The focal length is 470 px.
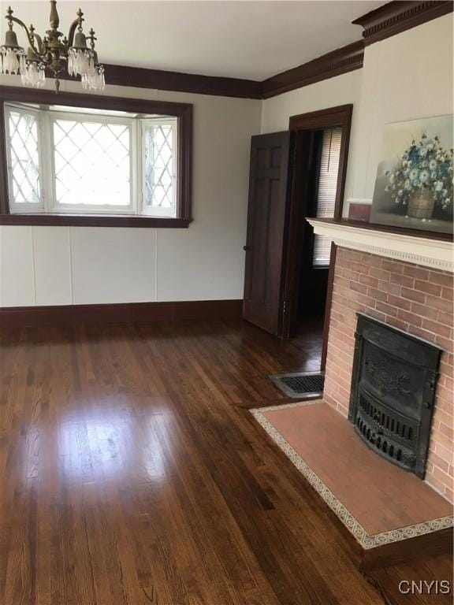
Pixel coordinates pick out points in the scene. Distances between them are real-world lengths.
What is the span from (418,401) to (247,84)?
3840mm

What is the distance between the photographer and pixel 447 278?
7.70ft

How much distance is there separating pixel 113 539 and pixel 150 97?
13.5ft

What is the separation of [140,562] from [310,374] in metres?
2.35

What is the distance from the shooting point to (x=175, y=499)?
93.4 inches

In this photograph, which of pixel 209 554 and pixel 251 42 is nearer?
pixel 209 554

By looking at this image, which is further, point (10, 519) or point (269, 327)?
point (269, 327)

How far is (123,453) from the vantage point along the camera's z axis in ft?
9.02

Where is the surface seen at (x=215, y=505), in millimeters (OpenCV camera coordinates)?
(-56, 1001, 2338)

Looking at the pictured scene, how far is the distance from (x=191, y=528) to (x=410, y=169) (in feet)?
7.10

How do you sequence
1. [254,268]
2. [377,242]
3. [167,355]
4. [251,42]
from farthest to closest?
[254,268] → [167,355] → [251,42] → [377,242]

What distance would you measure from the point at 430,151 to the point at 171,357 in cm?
270

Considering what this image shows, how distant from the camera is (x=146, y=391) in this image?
3568mm

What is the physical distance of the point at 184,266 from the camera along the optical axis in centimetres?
529

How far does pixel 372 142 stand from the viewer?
117 inches

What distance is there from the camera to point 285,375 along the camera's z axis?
396 centimetres

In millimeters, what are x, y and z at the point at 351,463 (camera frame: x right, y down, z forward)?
(708, 919, 2703)

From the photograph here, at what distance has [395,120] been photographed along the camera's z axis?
2773 mm

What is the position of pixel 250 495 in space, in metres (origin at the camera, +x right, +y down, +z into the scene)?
(0.12, 0.98, 2.42)

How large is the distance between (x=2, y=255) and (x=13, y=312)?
0.58 metres

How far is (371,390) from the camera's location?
291cm

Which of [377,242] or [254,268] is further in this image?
[254,268]

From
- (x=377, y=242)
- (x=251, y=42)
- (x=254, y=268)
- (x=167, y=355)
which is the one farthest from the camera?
(x=254, y=268)
